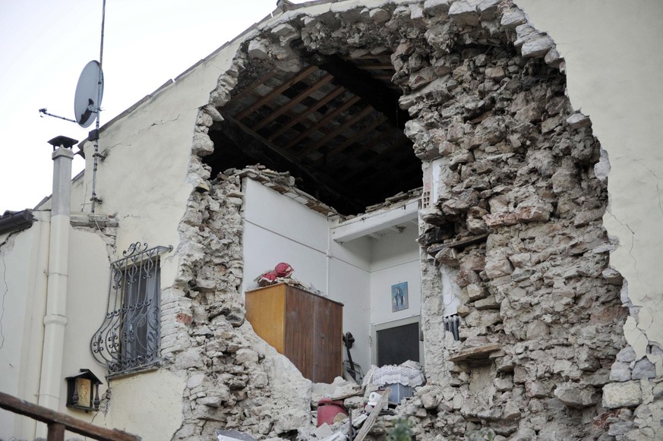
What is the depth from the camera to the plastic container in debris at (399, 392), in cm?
950.0
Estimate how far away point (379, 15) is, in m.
9.953
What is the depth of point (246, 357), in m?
10.352
